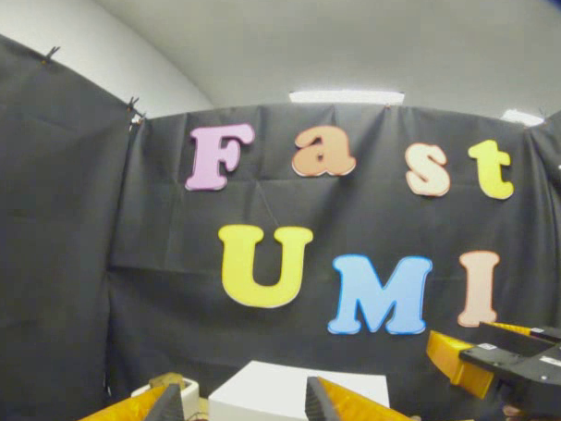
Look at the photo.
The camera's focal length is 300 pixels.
camera-to-spot at pixel <464, 291> distance:
0.926 m
the spot at pixel <229, 340> distance from viewpoint:
0.984 m
camera-to-spot at pixel <336, 60> distance:
2.599 m
the spot at pixel <371, 175> rearward offset from the spot at pixel <435, 306>:
0.184 m
